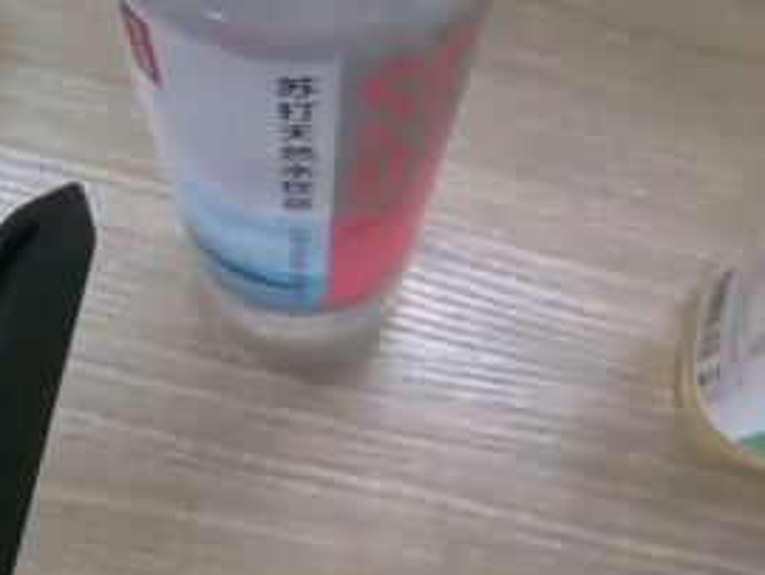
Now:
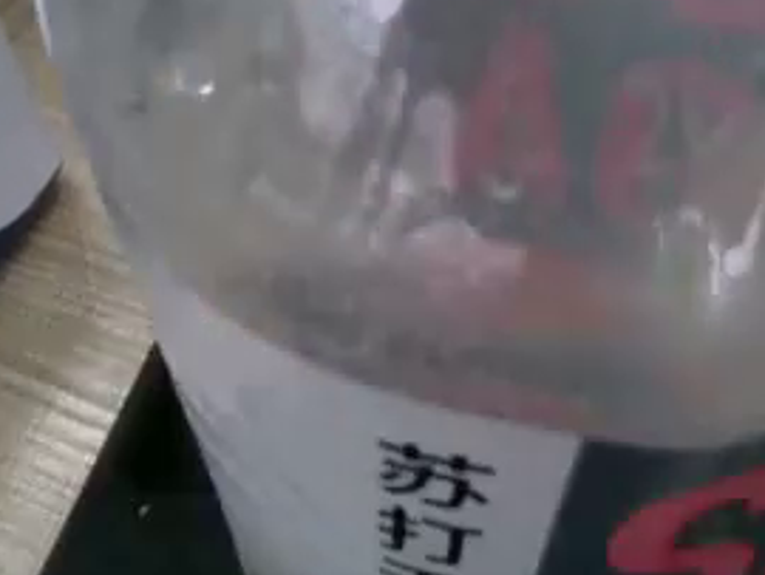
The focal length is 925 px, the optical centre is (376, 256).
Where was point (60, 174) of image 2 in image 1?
out of view
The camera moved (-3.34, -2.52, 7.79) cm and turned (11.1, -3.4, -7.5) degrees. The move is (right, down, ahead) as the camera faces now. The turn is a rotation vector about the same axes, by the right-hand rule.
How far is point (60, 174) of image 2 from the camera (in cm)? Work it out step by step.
Match in image 1: out of view, so can't triangulate
Depth by eye ≈ 21.8 cm
